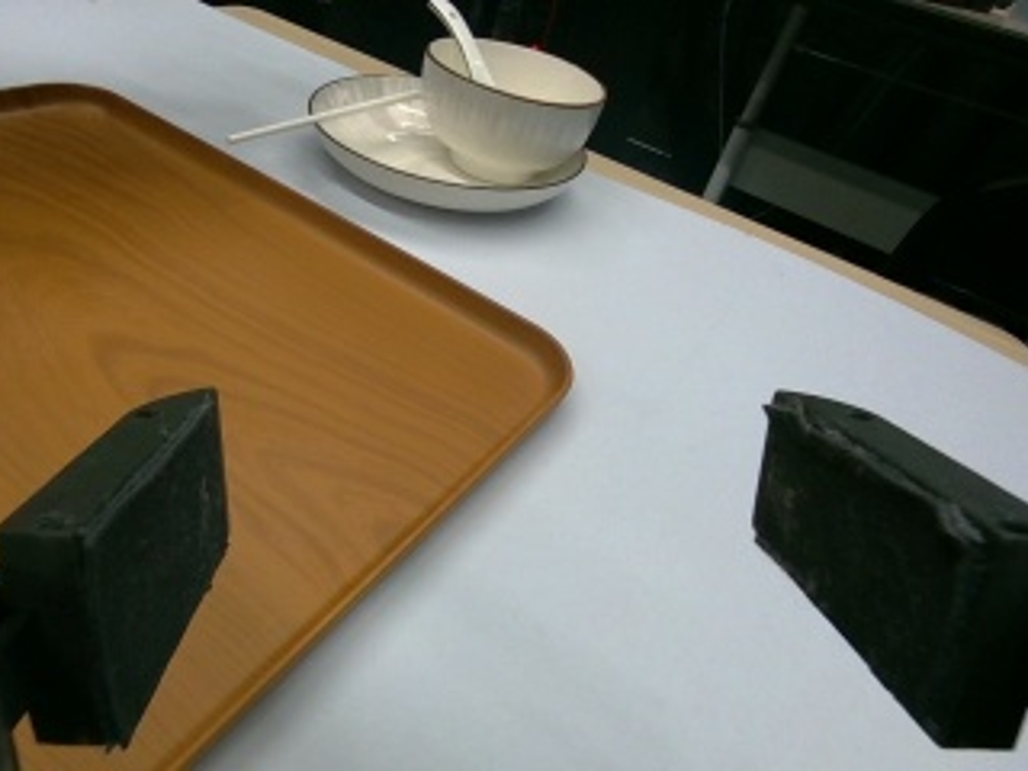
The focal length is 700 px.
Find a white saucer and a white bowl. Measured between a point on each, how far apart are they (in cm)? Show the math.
White saucer: pixel (396, 133), depth ≈ 47.7 cm
White bowl: pixel (515, 126), depth ≈ 39.3 cm
Gap across the image ≈ 7.6 cm
Depth gap = 47.7 − 39.3 = 8.4 cm
Distance = √(gap across the image² + depth gap²) = √(7.6² + 8.4²) = 11.3 cm
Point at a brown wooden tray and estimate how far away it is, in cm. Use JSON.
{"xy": [33, 265], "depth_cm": 30.1}
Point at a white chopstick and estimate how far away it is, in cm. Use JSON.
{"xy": [351, 110], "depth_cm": 42.8}
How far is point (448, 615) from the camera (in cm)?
21.0
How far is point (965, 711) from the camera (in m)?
0.069
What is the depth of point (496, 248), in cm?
39.2
